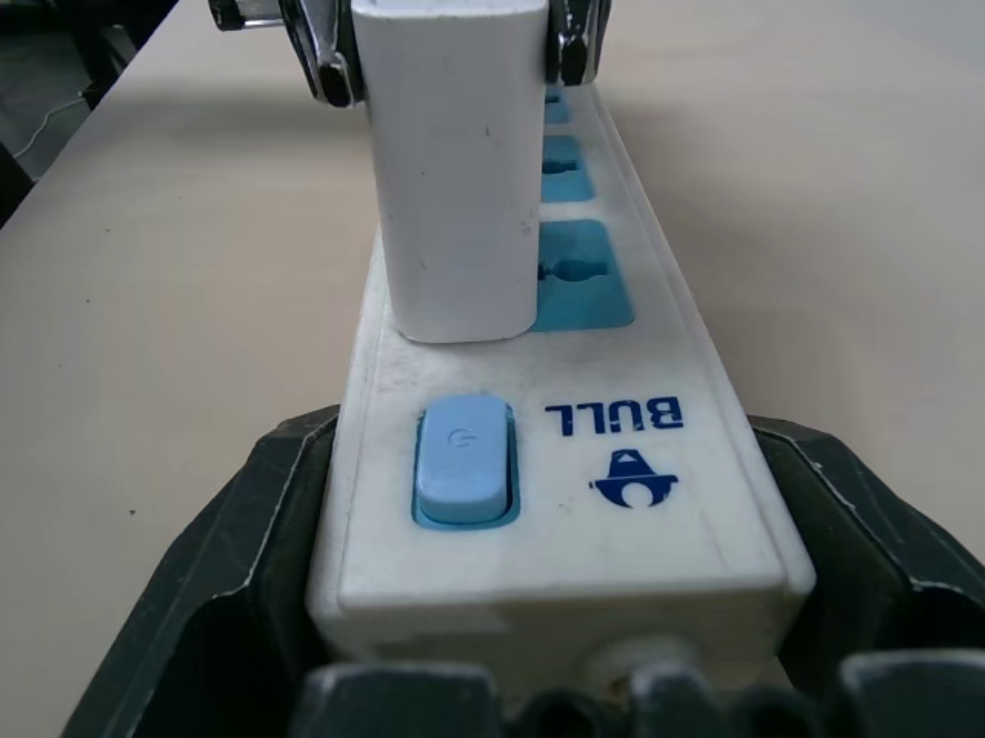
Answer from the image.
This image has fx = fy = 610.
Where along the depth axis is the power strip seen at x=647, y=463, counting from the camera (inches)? It's about 2.8 in away.
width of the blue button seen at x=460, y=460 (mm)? Something like 10 mm.
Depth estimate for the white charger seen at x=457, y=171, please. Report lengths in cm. Somewhere near 7.3 cm.
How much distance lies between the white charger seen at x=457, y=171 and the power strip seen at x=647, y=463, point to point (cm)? ~4.1 cm
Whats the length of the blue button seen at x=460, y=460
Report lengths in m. Roughly 0.016 m at its longest.
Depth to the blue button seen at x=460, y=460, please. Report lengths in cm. The camera is 6.8 cm from the blue button seen at x=460, y=460.
